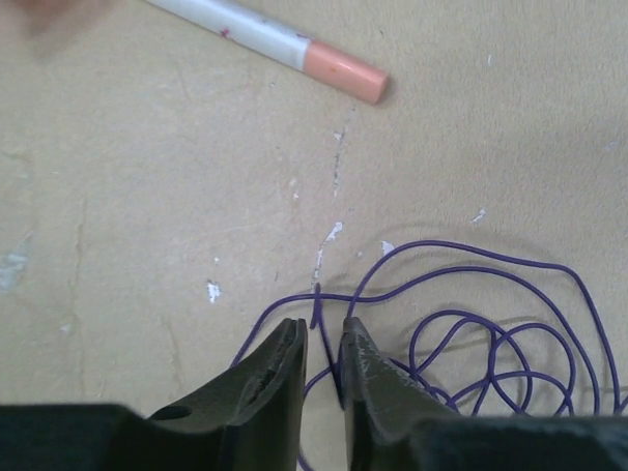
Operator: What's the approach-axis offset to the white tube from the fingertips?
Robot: Roughly 86 mm ahead of the tips.
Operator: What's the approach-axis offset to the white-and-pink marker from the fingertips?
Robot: Roughly 78 mm ahead of the tips.
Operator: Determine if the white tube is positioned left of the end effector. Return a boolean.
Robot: True
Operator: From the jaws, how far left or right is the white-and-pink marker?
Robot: Looks like 4 mm right.
